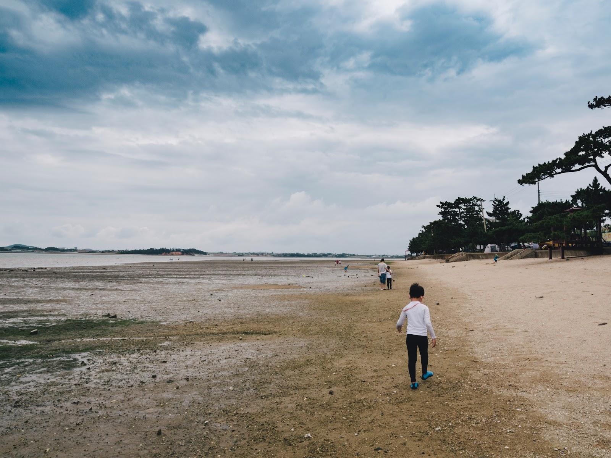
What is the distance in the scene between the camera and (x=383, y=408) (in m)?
6.60

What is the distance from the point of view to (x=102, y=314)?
1780 centimetres

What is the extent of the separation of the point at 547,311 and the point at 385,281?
15.6 m

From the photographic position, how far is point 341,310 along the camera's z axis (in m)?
18.1

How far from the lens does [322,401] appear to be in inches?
275

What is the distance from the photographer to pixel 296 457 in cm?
514

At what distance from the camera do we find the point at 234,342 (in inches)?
471

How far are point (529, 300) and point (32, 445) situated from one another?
649 inches

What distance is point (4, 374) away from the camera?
28.8 ft

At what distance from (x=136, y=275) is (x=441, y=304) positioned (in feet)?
136

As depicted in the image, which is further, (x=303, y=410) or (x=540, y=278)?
(x=540, y=278)

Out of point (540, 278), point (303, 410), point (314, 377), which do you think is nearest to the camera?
point (303, 410)

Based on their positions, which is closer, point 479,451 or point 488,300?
point 479,451

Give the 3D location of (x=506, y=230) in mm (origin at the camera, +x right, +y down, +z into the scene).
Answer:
(35278, 302, 67438)

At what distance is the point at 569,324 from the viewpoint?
1098 cm

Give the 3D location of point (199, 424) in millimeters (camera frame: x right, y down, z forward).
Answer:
(-1688, 3123, 6145)

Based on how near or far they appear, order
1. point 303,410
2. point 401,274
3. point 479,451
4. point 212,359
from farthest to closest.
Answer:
point 401,274 → point 212,359 → point 303,410 → point 479,451

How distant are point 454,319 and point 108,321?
1378cm

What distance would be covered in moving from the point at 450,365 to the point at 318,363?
10.0ft

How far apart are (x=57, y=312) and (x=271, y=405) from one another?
16.2 metres

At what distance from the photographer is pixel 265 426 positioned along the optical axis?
19.8 feet

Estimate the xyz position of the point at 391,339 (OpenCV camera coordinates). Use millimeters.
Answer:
(2631, 3366, 11742)

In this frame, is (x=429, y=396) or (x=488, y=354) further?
(x=488, y=354)
